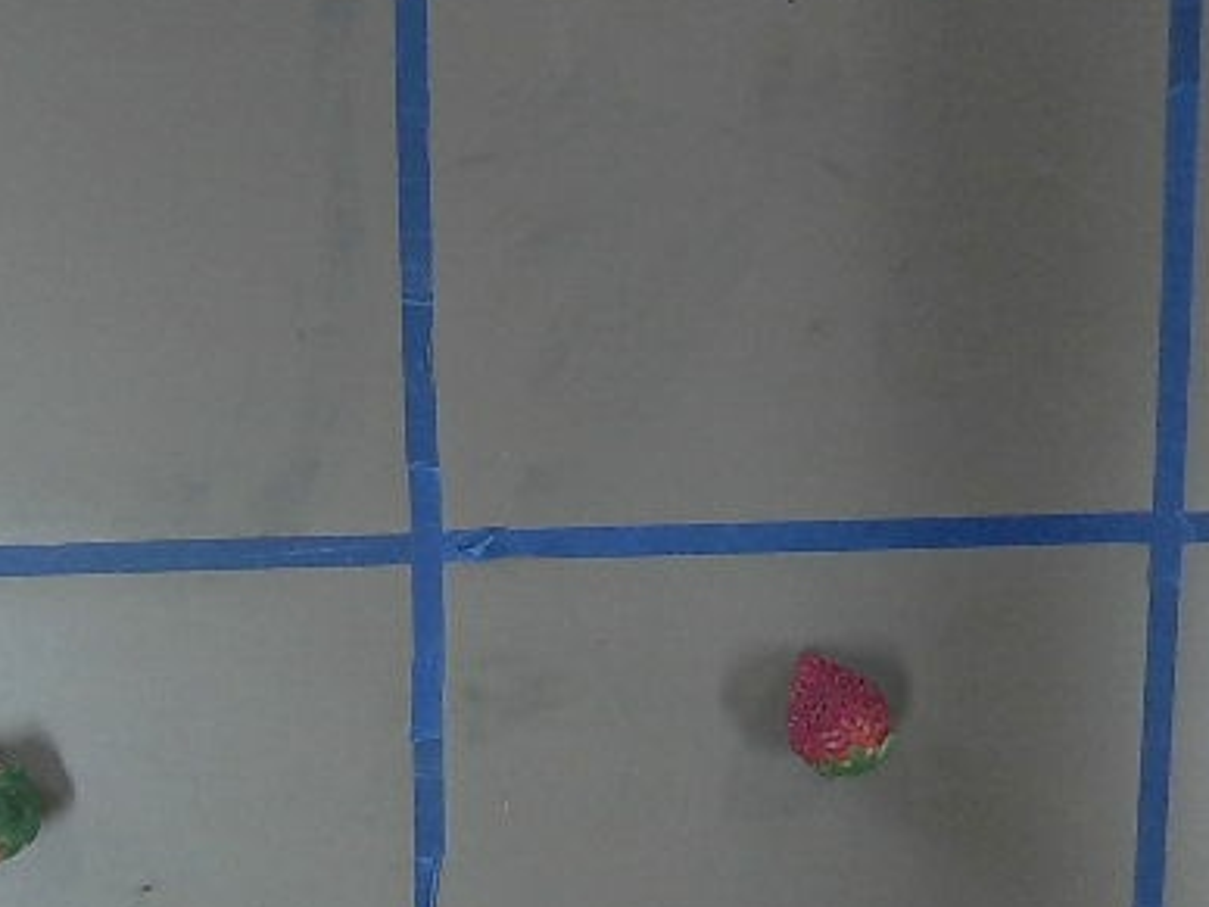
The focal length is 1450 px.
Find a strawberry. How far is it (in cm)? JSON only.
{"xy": [842, 724], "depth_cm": 43.8}
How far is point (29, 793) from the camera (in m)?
0.451
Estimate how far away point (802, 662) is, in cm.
46.5
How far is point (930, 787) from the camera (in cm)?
47.2
